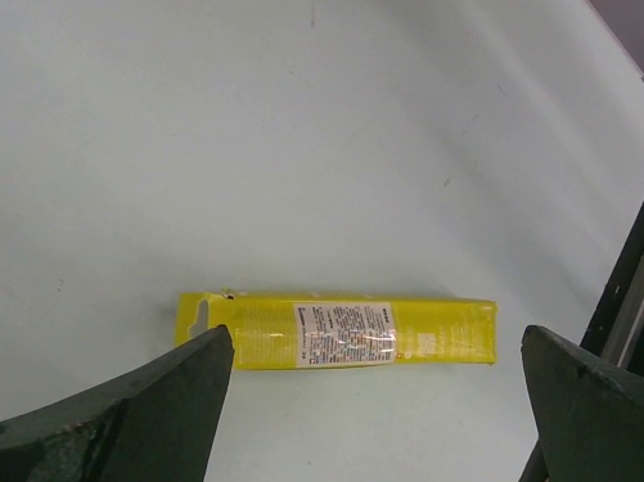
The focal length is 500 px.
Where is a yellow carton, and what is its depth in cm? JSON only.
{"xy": [309, 330], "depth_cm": 24.5}
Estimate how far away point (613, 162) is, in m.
0.45
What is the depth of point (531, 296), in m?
0.37
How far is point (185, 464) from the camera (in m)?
0.12
